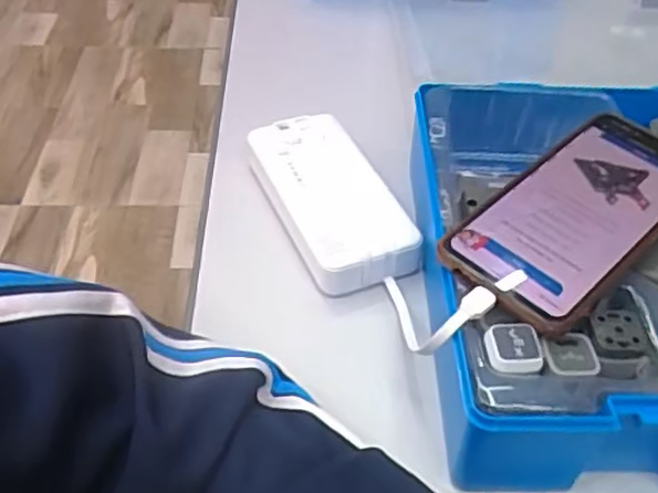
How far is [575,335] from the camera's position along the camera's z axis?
12.77 inches

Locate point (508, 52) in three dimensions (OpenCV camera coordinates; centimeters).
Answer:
(19.4, -21.0, 75.9)

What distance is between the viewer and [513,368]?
311 millimetres

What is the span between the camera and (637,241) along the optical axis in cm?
34.6

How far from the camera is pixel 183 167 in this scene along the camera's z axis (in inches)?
57.33

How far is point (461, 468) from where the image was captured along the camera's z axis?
0.337 metres

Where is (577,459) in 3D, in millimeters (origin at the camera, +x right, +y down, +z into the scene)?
(117, 100, 328)

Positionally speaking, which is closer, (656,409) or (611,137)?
(656,409)

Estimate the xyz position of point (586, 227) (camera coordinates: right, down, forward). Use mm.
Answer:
(132, -10, 357)

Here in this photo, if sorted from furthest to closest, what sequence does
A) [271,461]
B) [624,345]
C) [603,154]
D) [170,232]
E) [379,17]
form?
[170,232], [379,17], [603,154], [624,345], [271,461]

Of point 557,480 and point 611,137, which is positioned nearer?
point 557,480

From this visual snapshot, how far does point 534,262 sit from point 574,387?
6.4 centimetres

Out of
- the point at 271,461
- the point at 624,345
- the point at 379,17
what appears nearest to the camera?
the point at 271,461

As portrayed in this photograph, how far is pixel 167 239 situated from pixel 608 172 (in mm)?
1102

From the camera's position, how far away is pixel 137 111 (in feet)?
5.324

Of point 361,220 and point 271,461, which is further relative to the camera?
point 361,220

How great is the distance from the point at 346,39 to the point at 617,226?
1.616ft

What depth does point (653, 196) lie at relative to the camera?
369 mm

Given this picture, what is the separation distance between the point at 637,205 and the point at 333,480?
213 millimetres

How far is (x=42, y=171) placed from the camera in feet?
4.584

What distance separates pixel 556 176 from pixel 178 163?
1.188 metres

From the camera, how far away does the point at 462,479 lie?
338mm

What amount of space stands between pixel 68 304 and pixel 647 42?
2.116ft
